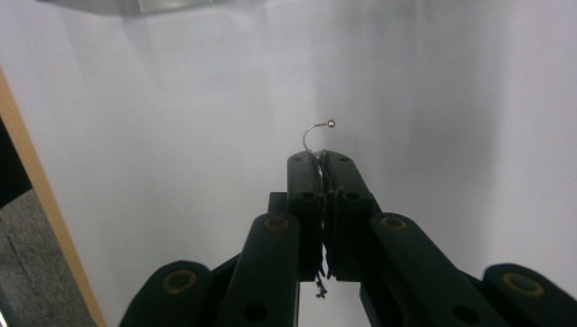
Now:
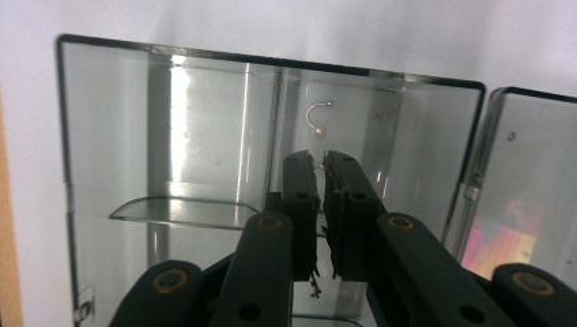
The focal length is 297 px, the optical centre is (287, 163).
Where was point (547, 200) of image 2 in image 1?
out of view
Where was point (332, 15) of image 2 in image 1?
out of view
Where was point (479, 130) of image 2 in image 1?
moved
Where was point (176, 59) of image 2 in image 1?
out of view
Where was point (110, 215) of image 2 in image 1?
out of view
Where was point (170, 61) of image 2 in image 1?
out of view
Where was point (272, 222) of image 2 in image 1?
on the gripper
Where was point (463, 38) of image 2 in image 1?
out of view
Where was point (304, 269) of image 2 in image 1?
on the gripper
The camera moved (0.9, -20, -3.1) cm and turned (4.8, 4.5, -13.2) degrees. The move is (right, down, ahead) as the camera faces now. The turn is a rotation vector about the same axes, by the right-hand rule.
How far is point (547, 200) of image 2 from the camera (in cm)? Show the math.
Match in image 1: out of view, so can't triangulate
Depth ≈ 14.3 cm
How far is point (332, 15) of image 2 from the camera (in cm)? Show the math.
Match in image 1: out of view, so can't triangulate
Depth ≈ 12.1 cm
